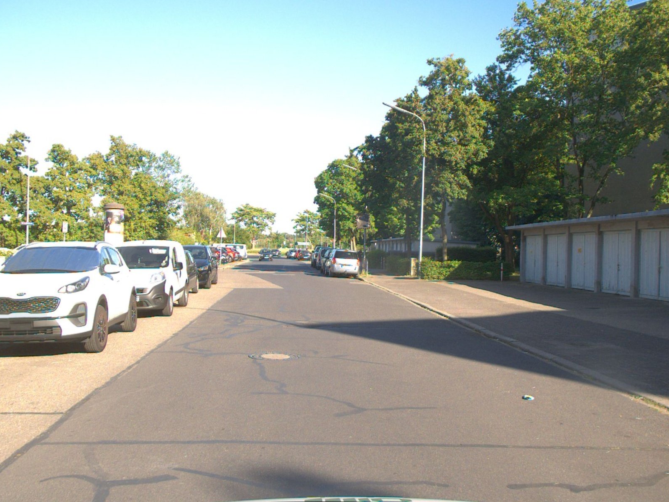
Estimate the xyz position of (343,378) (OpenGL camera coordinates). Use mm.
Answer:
(107, -1480, -8223)

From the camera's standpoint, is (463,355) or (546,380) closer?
(546,380)

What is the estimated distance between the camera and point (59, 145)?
53.5 meters

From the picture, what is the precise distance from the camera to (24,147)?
50450 millimetres

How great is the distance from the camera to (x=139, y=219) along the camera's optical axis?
5734cm

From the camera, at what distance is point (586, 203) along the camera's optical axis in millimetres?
45842

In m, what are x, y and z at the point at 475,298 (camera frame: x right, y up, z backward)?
(4.86, -1.57, -23.41)

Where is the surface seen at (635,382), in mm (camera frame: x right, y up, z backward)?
(3801, -1581, -8599)

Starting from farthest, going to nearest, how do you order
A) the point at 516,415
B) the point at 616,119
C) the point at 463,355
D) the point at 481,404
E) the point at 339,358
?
the point at 616,119 → the point at 463,355 → the point at 339,358 → the point at 481,404 → the point at 516,415

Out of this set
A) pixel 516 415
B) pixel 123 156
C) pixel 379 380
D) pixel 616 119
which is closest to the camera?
pixel 516 415

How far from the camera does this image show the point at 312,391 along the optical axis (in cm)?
738

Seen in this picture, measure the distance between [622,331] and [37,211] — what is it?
45293 millimetres

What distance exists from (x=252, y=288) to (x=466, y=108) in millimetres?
16649

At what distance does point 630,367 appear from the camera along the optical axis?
9.79m

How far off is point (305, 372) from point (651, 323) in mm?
10542

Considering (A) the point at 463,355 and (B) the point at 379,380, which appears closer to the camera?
(B) the point at 379,380

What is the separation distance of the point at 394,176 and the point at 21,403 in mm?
32537

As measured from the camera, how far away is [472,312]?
1890cm

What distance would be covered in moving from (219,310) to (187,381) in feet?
30.7

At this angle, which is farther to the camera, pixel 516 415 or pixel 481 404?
pixel 481 404

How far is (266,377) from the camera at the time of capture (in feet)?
26.6

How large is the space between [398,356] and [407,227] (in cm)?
3887

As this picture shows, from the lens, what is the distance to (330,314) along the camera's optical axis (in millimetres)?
16596
